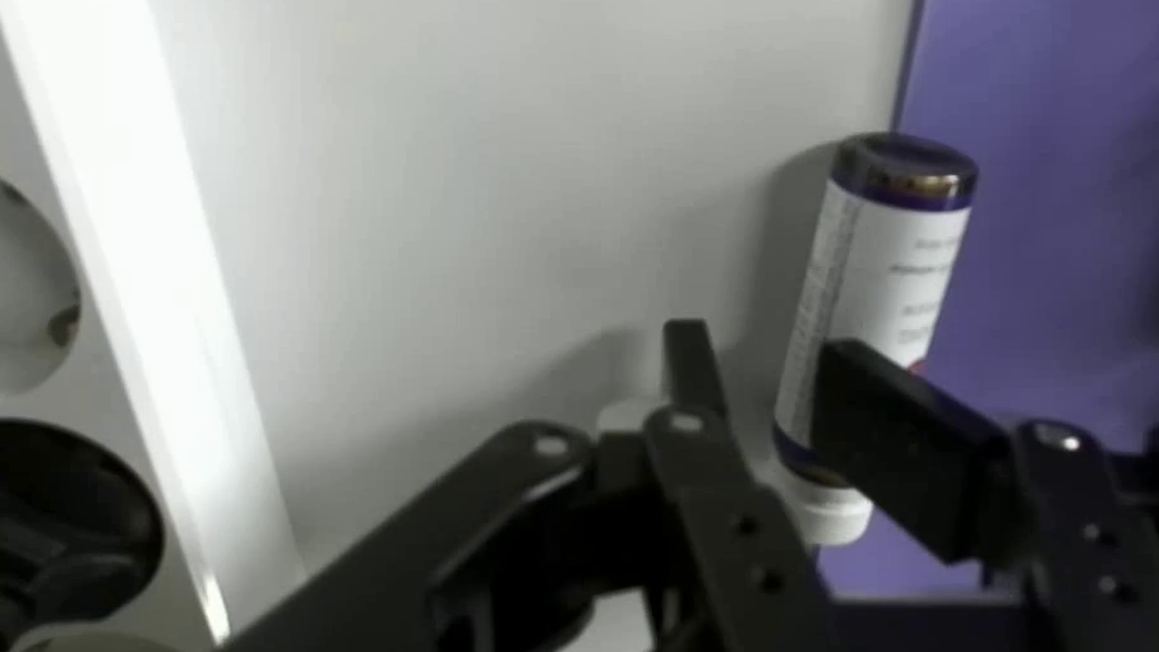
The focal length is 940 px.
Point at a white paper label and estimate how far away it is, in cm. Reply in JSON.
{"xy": [868, 296], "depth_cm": 16.2}
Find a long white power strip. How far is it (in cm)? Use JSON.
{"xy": [78, 112], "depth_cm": 12.9}
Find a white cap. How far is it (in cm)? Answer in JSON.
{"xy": [823, 518], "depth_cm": 9.9}
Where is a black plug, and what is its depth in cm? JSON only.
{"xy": [27, 500], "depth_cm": 13.9}
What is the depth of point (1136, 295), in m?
0.19
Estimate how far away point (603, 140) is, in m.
0.17
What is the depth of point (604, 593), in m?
0.12
